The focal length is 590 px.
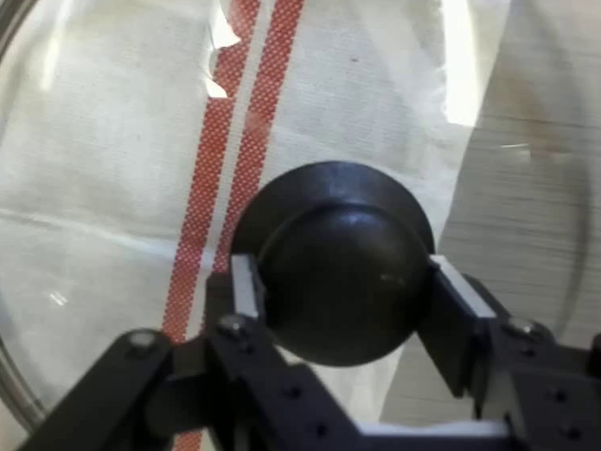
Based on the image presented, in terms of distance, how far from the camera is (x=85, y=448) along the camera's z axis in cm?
8.5

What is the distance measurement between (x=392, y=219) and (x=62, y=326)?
0.136 metres

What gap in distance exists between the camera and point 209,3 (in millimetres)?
196

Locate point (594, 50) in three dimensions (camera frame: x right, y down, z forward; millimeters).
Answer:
(100, -60, 217)

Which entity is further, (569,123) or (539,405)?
(569,123)

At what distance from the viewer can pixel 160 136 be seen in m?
0.204

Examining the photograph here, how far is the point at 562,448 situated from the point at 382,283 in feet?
0.222

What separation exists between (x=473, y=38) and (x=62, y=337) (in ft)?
0.607

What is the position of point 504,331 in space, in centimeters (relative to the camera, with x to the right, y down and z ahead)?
(4.3, 2.3, 13.1)

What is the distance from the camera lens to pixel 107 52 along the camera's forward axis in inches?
7.69

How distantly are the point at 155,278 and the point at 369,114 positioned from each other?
0.098 m

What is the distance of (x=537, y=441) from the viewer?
9.1 cm

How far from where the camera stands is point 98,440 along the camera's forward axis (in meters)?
0.087

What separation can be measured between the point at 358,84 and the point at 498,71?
49 mm

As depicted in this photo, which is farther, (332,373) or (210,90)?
(332,373)

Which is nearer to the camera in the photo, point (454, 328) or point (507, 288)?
point (454, 328)

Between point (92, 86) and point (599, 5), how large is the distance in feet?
0.575

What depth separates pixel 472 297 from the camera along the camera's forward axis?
147 millimetres

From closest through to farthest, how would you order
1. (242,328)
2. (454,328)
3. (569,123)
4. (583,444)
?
(583,444)
(242,328)
(454,328)
(569,123)

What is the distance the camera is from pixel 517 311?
23.9 centimetres

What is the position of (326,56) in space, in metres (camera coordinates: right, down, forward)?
(0.009, -0.058, 0.205)

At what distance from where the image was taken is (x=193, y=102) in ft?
0.667

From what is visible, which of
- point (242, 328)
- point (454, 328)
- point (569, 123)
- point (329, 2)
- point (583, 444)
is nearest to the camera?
point (583, 444)
